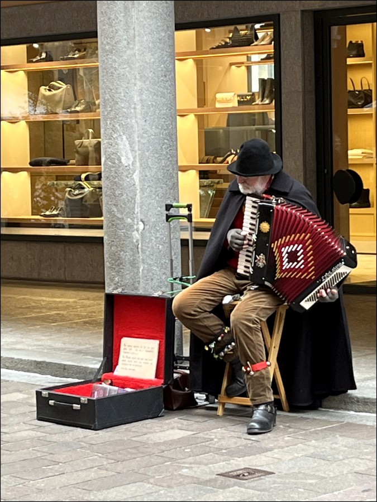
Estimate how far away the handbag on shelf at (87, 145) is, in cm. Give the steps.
Edge pixels: (87, 129), (87, 165)
True span ≈ 36.5 cm
Apparent span = 165 - 129 = 36 px
Focal length ≈ 1110 px
Distance from the camera = focal length × true span / apparent span = 1110 × 36.5 / 36 = 1125.4 cm
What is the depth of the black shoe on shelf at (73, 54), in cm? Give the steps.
Edge pixels: (59, 57), (85, 55)
True span ≈ 25.7 cm
Apparent span = √((85 - 59)² + (57 - 55)²) = 26 px
Distance from the camera = focal length × true span / apparent span = 1110 × 25.7 / 26 = 1097.2 cm
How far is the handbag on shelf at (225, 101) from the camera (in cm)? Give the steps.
Edge pixels: (215, 100), (237, 100)
True span ≈ 20.7 cm
Apparent span = 237 - 215 = 22 px
Distance from the camera = focal length × true span / apparent span = 1110 × 20.7 / 22 = 1044.4 cm
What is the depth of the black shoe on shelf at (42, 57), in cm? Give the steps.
Edge pixels: (29, 59), (52, 57)
True span ≈ 24.5 cm
Apparent span = √((52 - 29)² + (59 - 57)²) = 23 px
Distance from the camera = focal length × true span / apparent span = 1110 × 24.5 / 23 = 1182.4 cm
